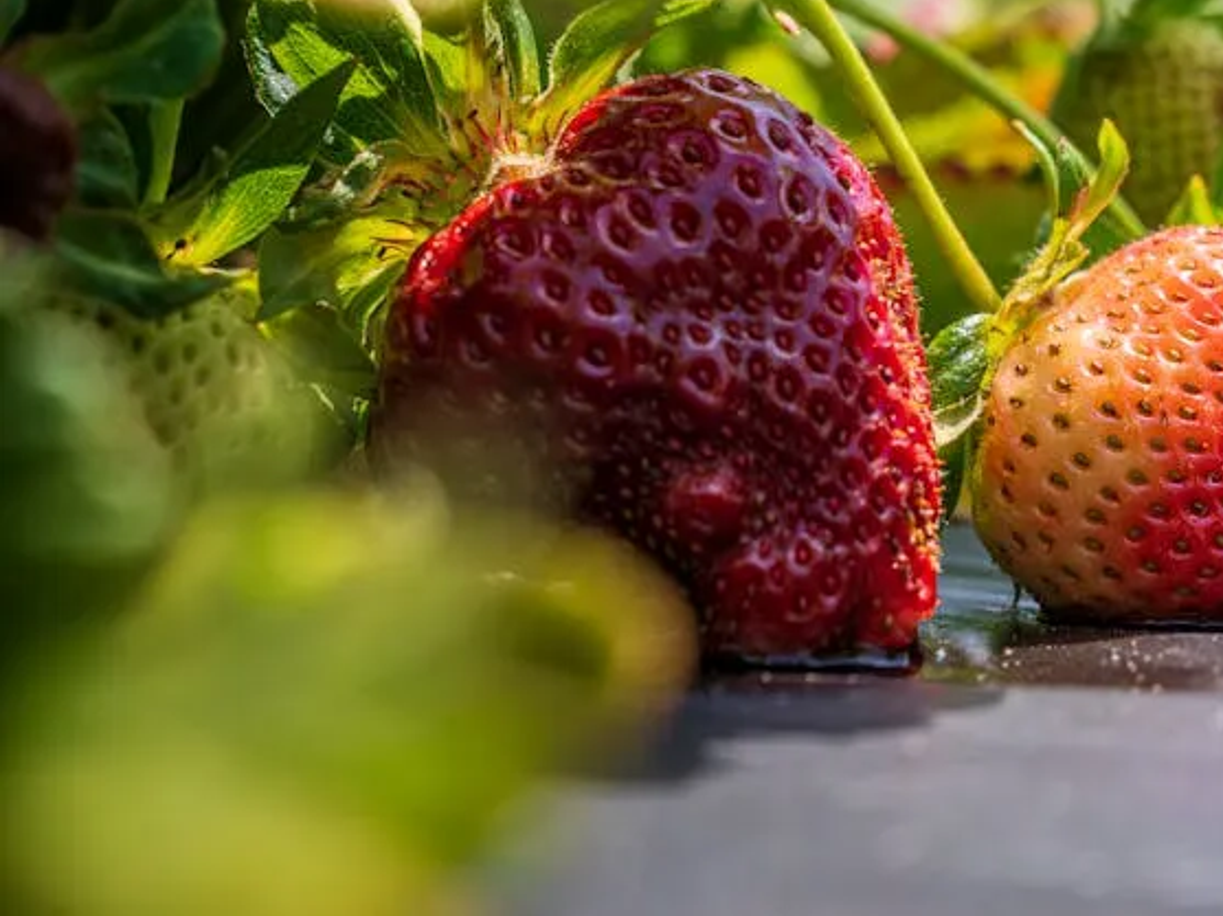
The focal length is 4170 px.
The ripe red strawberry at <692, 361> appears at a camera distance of 28 cm.
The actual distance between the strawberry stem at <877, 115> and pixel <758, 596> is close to 5 cm.
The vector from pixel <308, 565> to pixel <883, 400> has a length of 8 cm.
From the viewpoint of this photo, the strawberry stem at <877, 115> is 32 cm away.
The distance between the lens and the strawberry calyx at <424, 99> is 29 cm.
